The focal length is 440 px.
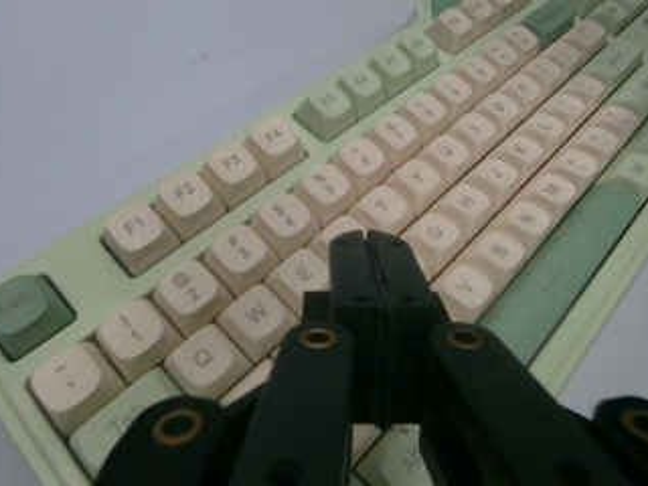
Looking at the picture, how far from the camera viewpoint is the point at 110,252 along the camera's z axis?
5.46 inches

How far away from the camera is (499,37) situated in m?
0.207

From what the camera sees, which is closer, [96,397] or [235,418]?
[235,418]

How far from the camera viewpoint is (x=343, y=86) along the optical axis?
0.176 metres

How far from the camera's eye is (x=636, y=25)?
0.236 metres

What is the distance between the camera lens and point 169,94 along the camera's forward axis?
226 mm

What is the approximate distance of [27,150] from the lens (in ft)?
0.656

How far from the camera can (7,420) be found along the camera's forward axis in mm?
111

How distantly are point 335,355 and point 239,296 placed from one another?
0.242 ft

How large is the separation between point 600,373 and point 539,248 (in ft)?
0.158

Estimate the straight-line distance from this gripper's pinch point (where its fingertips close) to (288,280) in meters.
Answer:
0.028

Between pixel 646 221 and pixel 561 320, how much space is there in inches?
2.34

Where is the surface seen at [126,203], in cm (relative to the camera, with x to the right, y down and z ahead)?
(-6.8, -1.4, 14.9)

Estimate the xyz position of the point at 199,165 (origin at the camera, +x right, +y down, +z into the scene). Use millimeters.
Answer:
(-45, -28, 157)

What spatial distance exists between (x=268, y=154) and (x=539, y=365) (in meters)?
0.109

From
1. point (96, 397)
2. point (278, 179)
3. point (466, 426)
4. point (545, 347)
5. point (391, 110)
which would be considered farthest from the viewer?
point (391, 110)

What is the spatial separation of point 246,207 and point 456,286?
7.4 cm

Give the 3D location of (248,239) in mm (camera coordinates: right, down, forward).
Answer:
(-24, -1, 136)

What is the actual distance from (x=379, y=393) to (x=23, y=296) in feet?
0.334

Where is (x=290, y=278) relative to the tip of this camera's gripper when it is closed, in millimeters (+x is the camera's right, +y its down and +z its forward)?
(-19, 4, 20)

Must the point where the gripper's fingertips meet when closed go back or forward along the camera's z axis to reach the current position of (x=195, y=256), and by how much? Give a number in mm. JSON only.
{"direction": "forward", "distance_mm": 27}

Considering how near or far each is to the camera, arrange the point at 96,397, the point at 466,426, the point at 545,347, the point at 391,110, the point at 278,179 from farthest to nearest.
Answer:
the point at 391,110 > the point at 278,179 > the point at 545,347 > the point at 96,397 > the point at 466,426

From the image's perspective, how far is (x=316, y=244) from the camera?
141 mm

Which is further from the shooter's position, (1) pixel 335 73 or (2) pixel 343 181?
(1) pixel 335 73

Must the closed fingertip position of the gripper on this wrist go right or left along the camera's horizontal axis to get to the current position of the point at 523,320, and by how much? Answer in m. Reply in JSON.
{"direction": "right", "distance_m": 0.051}

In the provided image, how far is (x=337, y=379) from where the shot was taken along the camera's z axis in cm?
6.0

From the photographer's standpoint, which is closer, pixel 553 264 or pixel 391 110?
pixel 553 264
